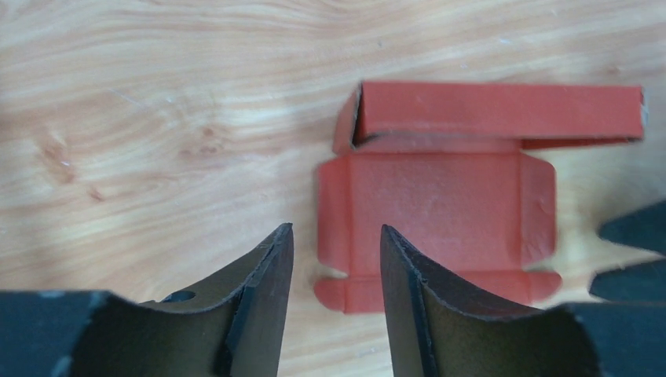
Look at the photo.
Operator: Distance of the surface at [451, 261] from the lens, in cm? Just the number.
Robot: 22.3
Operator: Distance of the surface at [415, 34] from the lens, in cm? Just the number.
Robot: 22.0
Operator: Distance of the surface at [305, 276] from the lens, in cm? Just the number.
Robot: 21.7
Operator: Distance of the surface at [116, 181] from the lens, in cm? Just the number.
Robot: 20.7
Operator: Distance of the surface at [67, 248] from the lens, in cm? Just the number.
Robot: 20.5
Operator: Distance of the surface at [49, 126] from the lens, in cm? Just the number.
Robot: 20.3
